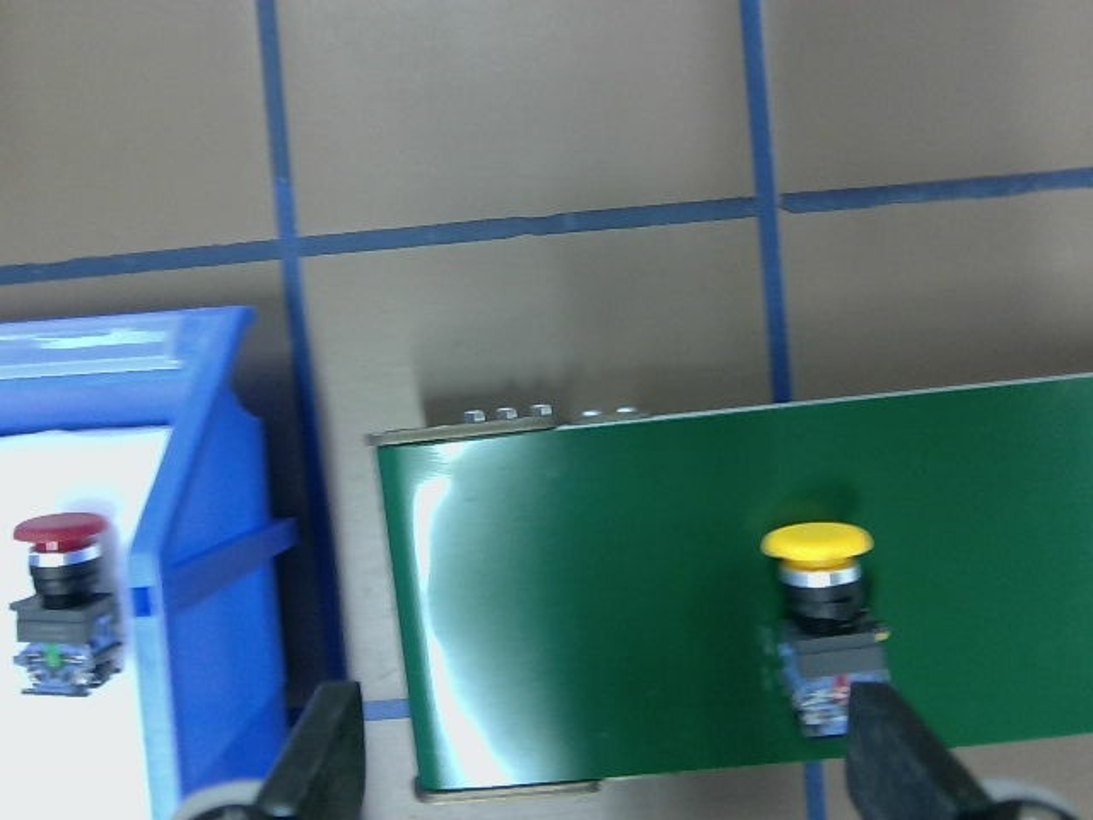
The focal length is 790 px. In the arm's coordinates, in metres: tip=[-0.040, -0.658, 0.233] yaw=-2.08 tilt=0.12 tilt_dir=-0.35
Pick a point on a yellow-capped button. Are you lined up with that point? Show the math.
Yellow-capped button: at (817, 545)
Spot straight below the gripper: (593, 553)
Error right in the picture ≈ 0.089 m
Error up in the picture ≈ 0.004 m
Picture right, in the arm's axes = (cos(yaw), sin(yaw)) = (cos(-2.08), sin(-2.08)) = (-0.487, -0.873)
Picture up, in the arm's axes = (-sin(yaw), cos(yaw)) = (0.873, -0.487)
Move = error right × picture right + error up × picture up = 0.089 × (-0.487, -0.873) + 0.004 × (0.873, -0.487) = (-0.040, -0.080) m
New position = tip + move = (-0.040, -0.658) + (-0.040, -0.080) = (-0.080, -0.738) m
Length of the move = √((-0.040)² + (-0.080)²) = 0.089 m
Lined up (within 0.02 m)? 0.089 ≥ 0.02, so no
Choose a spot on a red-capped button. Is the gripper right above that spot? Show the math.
Red-capped button: at (62, 530)
Spot straight below the gripper: (593, 553)
Error right in the picture ≈ -0.232 m
Error up in the picture ≈ 0.013 m
Picture right, in the arm's axes = (cos(yaw), sin(yaw)) = (cos(-2.08), sin(-2.08)) = (-0.487, -0.873)
Picture up, in the arm's axes = (-sin(yaw), cos(yaw)) = (0.873, -0.487)
Move = error right × picture right + error up × picture up = -0.232 × (-0.487, -0.873) + 0.013 × (0.873, -0.487) = (0.124, 0.196) m
New position = tip + move = (-0.040, -0.658) + (0.124, 0.196) = (0.084, -0.462) m
Length of the move = √(0.124² + 0.196²) = 0.232 m
Lined up (within 0.02 m)? 0.232 ≥ 0.02, so no
